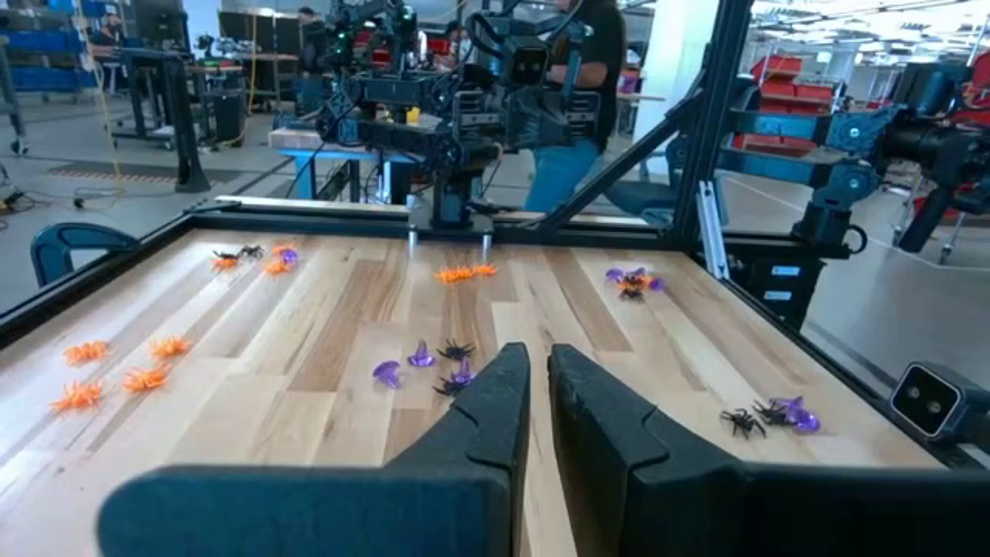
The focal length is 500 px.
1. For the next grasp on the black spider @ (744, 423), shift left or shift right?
right
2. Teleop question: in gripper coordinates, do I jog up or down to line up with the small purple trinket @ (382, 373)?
down
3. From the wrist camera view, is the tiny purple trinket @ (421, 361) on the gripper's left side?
yes
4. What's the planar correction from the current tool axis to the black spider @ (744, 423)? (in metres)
0.18 m to the right, then 0.18 m down
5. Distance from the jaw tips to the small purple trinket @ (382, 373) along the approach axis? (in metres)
0.27 m
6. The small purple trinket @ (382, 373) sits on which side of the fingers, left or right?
left
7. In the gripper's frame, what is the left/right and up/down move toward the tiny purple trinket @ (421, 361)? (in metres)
0.08 m to the left, then 0.16 m down
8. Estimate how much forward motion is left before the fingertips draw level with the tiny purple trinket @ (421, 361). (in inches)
11 in
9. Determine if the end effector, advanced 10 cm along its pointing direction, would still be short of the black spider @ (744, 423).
yes
